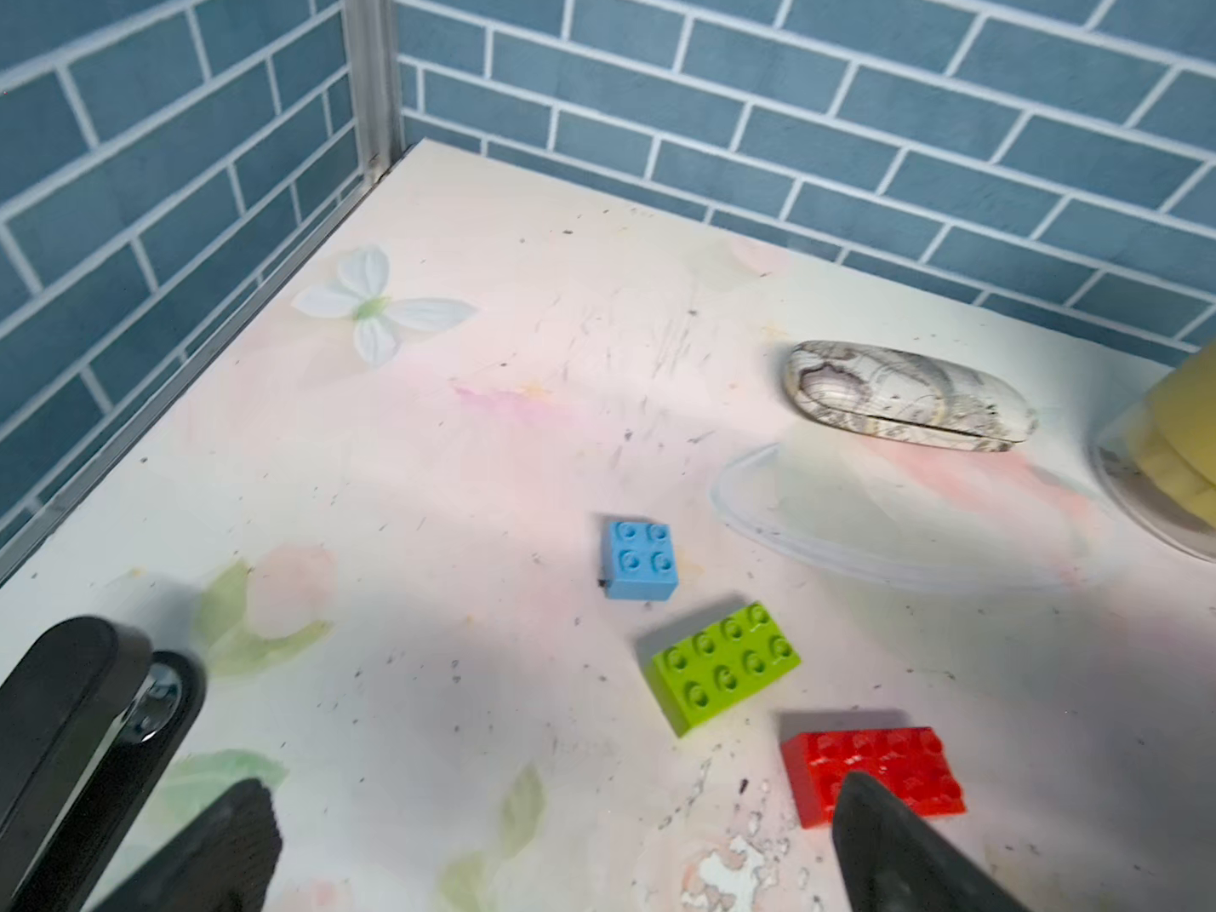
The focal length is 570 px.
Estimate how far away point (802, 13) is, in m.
0.408
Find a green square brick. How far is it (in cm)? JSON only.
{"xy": [736, 657], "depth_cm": 25.9}
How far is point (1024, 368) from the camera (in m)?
0.454
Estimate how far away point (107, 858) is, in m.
0.200
